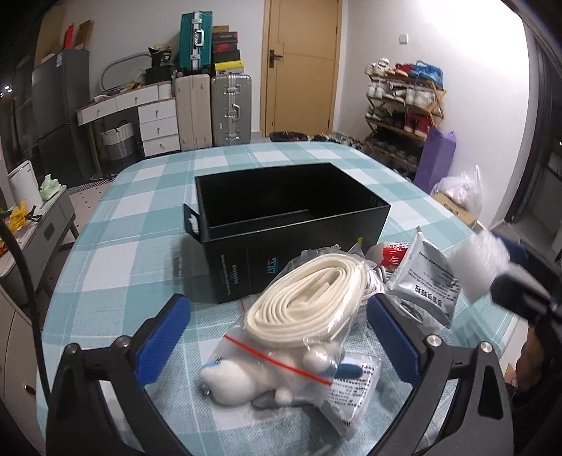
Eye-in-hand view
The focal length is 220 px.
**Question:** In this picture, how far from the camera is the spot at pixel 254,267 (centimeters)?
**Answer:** That's 16.9 centimeters.

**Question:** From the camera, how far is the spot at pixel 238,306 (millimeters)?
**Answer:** Depth: 183 millimeters.

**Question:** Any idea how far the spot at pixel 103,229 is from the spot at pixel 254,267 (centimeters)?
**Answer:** Approximately 26.5 centimeters.

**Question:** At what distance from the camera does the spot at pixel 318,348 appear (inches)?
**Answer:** Somewhere near 4.2 inches.

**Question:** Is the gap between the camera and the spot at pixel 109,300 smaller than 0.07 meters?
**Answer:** no

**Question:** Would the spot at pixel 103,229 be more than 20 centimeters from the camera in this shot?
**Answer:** yes

